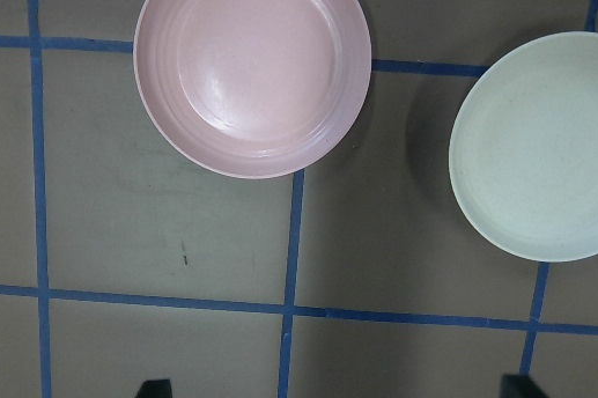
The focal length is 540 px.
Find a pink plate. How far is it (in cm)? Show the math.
Location: (253, 38)
Edges: (134, 56), (370, 56)
Size in pixels = 370 - 134 = 236 px
Physical size: about 19.8 cm
Depth = focal length * physical size / size in pixels = 540 * 19.8 / 236 = 45.3 cm
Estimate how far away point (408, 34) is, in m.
0.46
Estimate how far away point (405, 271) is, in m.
0.51
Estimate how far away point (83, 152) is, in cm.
49.0
